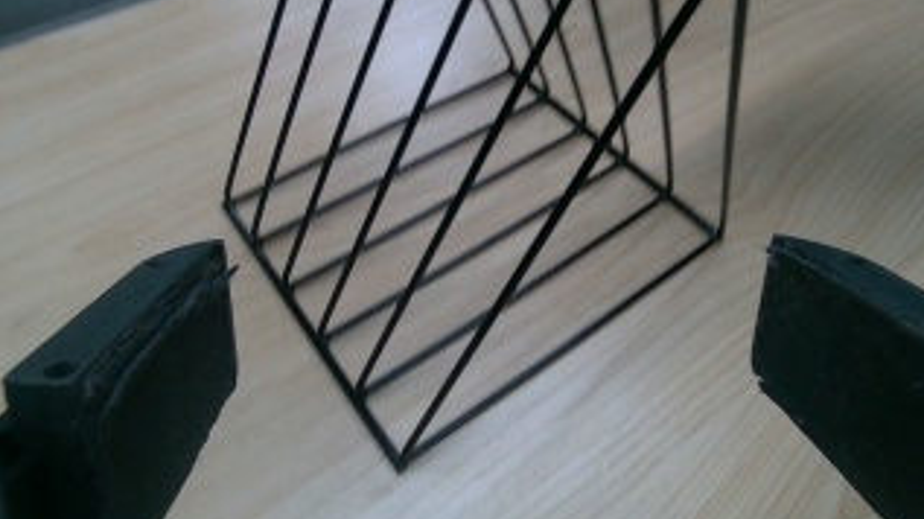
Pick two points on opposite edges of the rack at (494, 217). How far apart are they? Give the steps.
True size ≈ 26.0 cm
Edge pixels: (234, 152), (728, 196)
Apparent size = √((728 - 234)² + (196 - 152)²) = 496 px
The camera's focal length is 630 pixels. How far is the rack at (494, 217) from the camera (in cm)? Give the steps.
Depth = focal length · true size / apparent size = 630 · 26.0 / 496 = 33.0 cm
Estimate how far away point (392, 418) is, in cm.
25.1
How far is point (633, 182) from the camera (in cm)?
33.0
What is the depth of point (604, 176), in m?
0.332
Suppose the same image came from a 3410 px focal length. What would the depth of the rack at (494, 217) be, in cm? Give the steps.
Depth = focal length · true size / apparent size = 3410 · 26.0 / 496 = 178.8 cm
